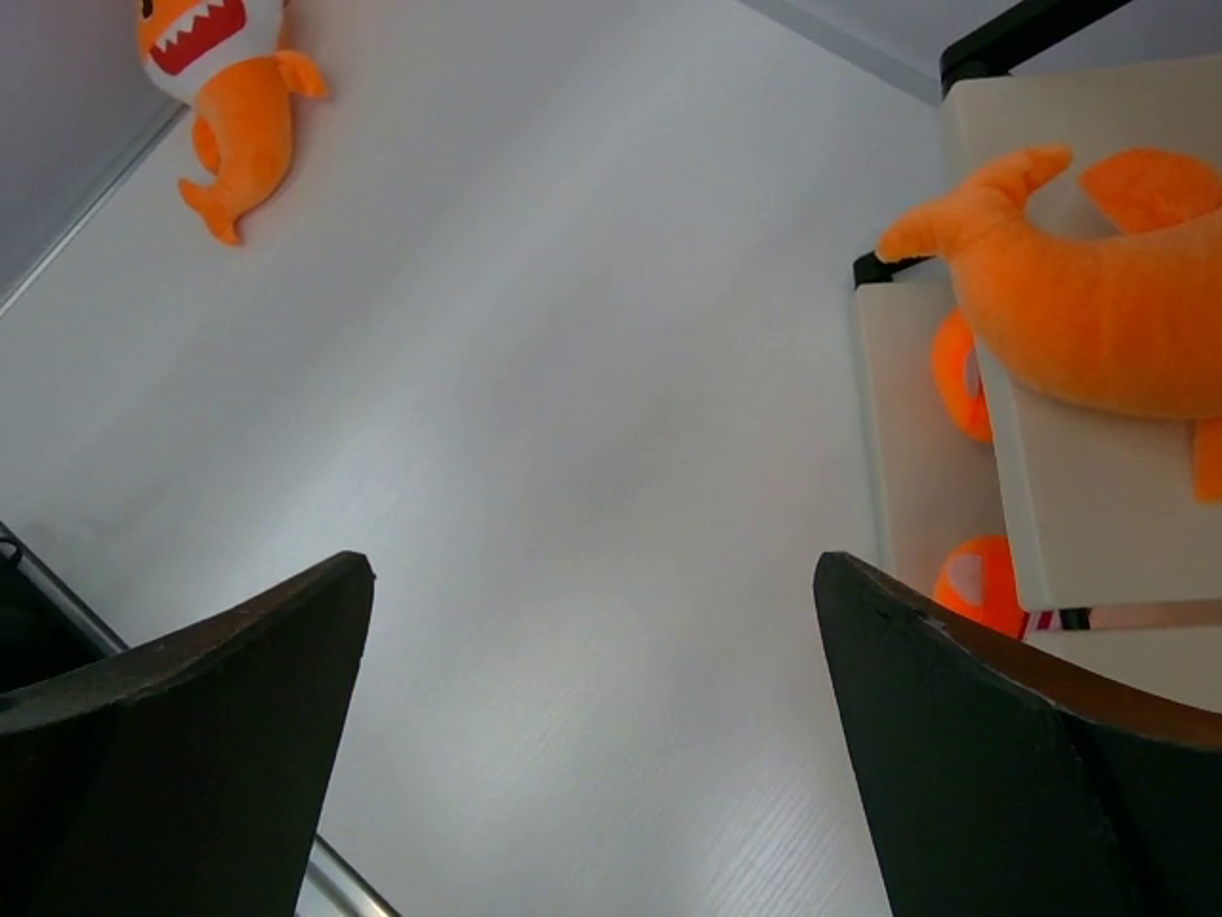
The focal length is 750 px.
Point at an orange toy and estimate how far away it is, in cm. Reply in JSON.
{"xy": [210, 52], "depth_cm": 56.8}
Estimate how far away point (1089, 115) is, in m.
0.314
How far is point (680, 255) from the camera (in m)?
0.571
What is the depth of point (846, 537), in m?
0.511
